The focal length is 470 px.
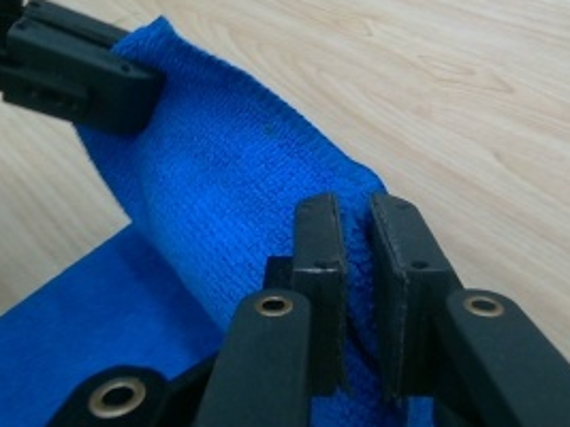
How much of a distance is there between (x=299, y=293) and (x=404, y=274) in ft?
0.056

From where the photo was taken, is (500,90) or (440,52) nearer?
(500,90)

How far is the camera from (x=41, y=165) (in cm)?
25.8

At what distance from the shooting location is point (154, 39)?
135 mm

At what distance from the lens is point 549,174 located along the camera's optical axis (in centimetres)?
20.9

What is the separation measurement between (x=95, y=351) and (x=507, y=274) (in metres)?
0.163

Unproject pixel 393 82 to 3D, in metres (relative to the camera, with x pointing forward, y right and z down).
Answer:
(0.265, 0.064, -0.077)

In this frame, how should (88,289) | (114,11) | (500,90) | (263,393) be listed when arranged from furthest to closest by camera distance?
(114,11), (500,90), (88,289), (263,393)

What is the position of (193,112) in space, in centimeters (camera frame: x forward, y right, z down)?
(14.3, -2.8, -3.1)

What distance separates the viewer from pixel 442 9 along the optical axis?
1.016 ft

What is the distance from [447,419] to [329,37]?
279 millimetres

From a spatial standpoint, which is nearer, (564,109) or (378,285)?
(378,285)

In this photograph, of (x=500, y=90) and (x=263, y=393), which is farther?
(x=500, y=90)

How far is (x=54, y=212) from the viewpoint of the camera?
0.235 m

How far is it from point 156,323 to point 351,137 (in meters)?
0.130

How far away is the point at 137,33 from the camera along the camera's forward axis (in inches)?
5.38

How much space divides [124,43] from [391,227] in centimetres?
9.8

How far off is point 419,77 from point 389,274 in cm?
21.7

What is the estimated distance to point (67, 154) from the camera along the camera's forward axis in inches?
10.29

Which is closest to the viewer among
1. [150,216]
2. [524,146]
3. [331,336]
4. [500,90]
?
[331,336]

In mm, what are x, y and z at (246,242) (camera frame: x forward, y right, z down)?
(108, -9, 7)

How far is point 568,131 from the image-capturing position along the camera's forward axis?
8.80 inches

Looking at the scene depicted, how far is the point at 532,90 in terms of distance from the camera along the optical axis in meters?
0.246
